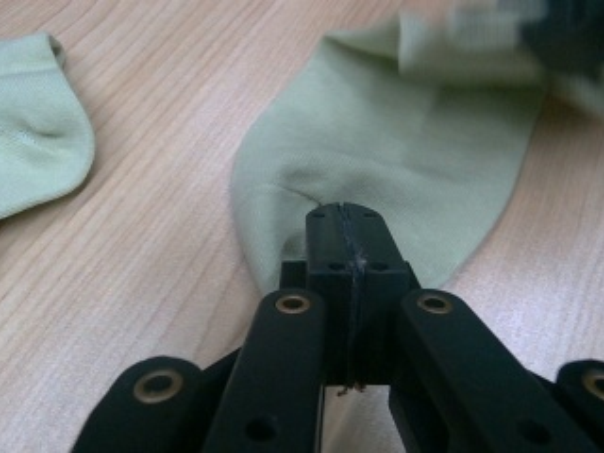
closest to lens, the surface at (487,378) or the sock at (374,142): the surface at (487,378)
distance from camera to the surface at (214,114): 139 millimeters
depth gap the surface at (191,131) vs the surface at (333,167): 25 millimeters
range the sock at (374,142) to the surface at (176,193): 62 millimeters
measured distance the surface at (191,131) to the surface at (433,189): 79 millimeters
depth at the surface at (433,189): 109 millimeters
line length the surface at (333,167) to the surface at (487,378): 69 millimeters
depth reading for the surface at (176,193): 126 millimeters
